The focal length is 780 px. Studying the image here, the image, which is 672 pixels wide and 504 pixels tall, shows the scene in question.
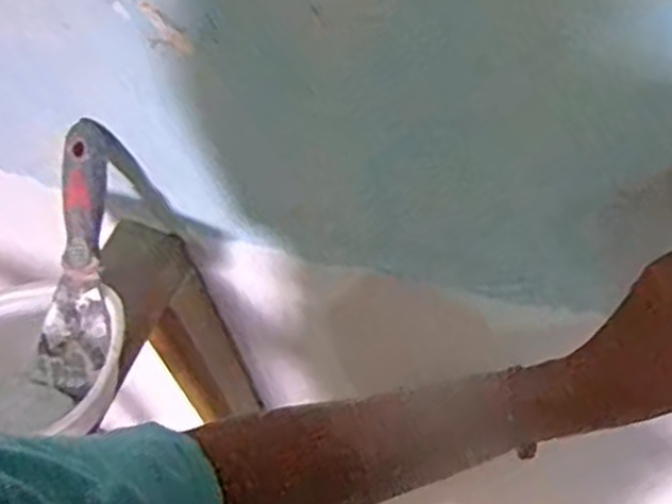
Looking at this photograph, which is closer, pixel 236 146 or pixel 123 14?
pixel 123 14

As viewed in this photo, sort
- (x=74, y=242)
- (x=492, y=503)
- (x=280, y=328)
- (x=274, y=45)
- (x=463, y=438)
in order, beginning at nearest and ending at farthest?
(x=463, y=438) → (x=274, y=45) → (x=74, y=242) → (x=280, y=328) → (x=492, y=503)

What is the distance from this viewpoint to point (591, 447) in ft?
3.87

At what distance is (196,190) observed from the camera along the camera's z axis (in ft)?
1.93

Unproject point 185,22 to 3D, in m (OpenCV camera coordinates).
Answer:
(-0.085, -0.130, 0.444)

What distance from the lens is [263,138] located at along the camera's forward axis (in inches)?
19.95

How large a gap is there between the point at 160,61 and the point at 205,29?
51 mm

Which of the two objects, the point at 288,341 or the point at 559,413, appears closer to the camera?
the point at 559,413

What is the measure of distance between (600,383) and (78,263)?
1.244 feet

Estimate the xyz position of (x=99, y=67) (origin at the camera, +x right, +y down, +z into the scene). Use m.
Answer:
(-0.153, -0.119, 0.505)

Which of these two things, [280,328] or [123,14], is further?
[280,328]

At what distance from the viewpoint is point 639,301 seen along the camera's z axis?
0.36 m

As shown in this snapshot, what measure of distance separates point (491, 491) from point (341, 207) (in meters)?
0.85

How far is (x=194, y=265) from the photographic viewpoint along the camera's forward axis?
0.70m

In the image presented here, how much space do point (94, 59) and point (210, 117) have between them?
0.266 ft

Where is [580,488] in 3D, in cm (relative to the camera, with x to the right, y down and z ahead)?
(36.9, 35.7, 118.5)

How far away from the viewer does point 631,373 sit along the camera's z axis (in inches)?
13.80

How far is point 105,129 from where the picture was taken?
56.1cm

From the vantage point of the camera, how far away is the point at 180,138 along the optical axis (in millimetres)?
546

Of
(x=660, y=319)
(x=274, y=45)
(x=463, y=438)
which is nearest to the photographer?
(x=660, y=319)

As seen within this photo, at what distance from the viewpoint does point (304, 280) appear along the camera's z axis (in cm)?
63.5

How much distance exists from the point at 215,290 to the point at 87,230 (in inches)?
7.09

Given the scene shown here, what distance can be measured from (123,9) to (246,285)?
1.013ft
